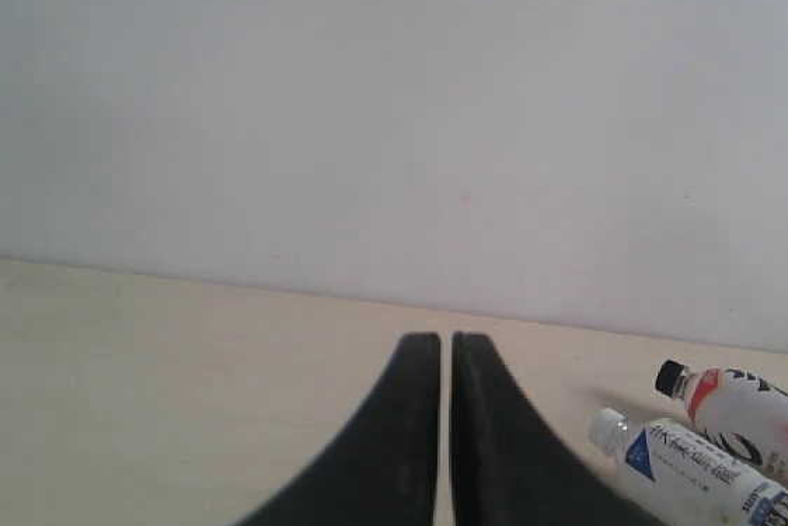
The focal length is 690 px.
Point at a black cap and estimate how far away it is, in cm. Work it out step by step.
Location: (665, 383)
Endpoints: (661, 391), (675, 361)
Size in pixels = √((675 − 661)² + (391 − 361)²) = 33 px
Physical size ≈ 2.9 cm
Distance = focal length × physical size / size in pixels = 690 × 2.9 / 33 = 60.6 cm
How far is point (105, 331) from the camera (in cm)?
56.3
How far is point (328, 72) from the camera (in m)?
0.627
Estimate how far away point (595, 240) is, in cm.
72.1
